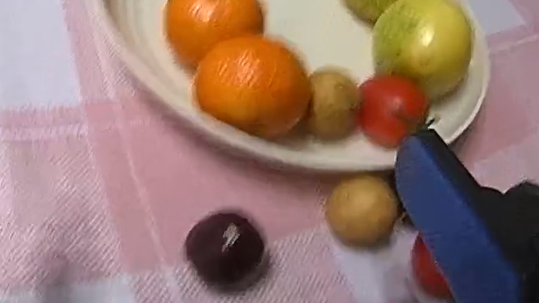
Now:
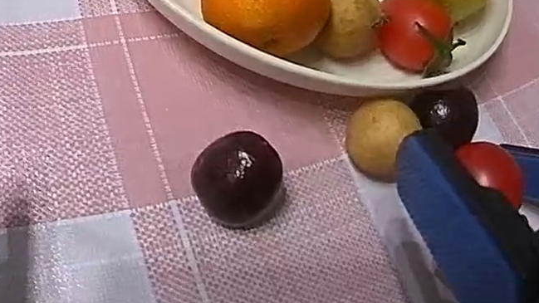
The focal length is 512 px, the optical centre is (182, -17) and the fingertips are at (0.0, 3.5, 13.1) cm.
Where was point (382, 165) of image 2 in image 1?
[357, 235]
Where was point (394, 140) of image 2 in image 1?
[367, 213]
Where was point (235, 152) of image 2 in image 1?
[223, 227]
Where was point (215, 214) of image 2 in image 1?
[205, 280]
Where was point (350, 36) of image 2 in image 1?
[329, 119]
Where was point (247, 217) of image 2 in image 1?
[234, 283]
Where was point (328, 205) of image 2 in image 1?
[308, 271]
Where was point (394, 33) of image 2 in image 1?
[372, 114]
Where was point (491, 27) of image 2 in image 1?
[467, 100]
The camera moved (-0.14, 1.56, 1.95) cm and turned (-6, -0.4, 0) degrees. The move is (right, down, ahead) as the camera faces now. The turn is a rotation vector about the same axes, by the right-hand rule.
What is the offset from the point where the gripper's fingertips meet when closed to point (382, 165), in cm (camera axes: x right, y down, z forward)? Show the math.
Match in image 1: (357, 235)
Lens distortion: too large to triangulate
Depth ≈ 17.2 cm
Right of the camera ≈ 7.5 cm
Down from the camera ≈ 6.8 cm
From the fingertips = (right, down, depth) - fingertips = (7.5, 6.8, 17.2) - (0.0, 3.5, 13.1) = (7.5, 3.3, 4.1) cm
Would the fingertips close on that exact spot? no
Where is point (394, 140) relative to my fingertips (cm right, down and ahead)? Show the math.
Match in image 1: (367, 213)
Lens distortion: too large to triangulate
Depth ≈ 16.8 cm
Right of the camera ≈ 7.7 cm
Down from the camera ≈ 5.7 cm
From the fingertips = (right, down, depth) - fingertips = (7.7, 5.7, 16.8) - (0.0, 3.5, 13.1) = (7.7, 2.2, 3.7) cm
Would the fingertips close on that exact spot? no
